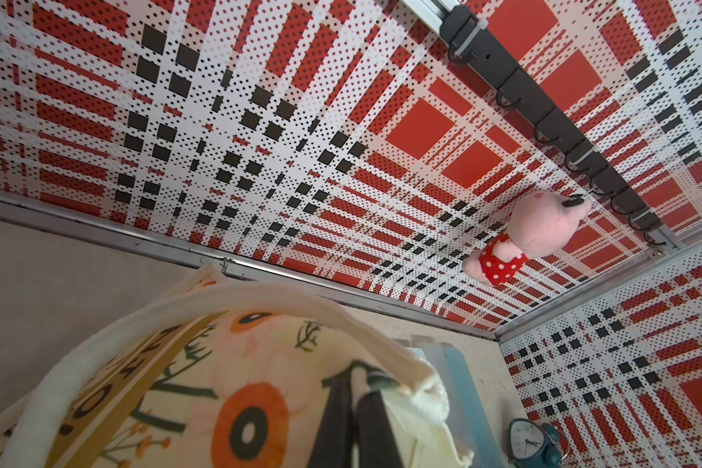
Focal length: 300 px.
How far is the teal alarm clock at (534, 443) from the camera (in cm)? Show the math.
Physical size ~ 10.8 cm
Edges: (513, 462), (554, 427)
Apparent size = sqrt((554 - 513)**2 + (462 - 427)**2) = 54 px
Distance from the camera = focal length * physical size / apparent size = 300 * 10.8 / 54 = 60.0 cm
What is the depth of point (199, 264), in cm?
49.4
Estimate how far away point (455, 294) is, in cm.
77.7
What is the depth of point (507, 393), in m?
0.763
